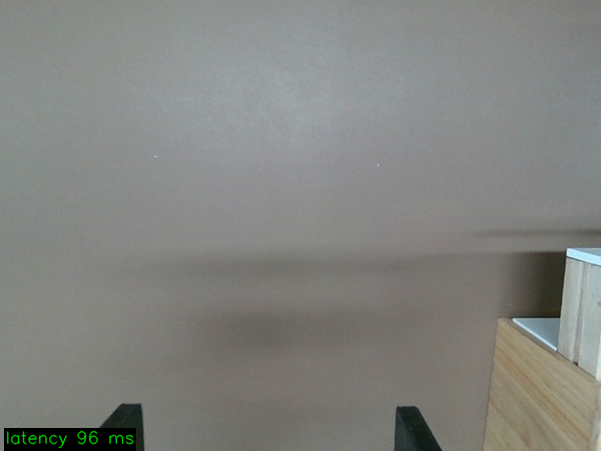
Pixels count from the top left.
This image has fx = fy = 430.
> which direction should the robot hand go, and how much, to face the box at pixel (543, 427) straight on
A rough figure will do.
Jog 286 mm right and 160 mm down.
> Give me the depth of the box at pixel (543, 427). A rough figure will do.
Around 477 mm.
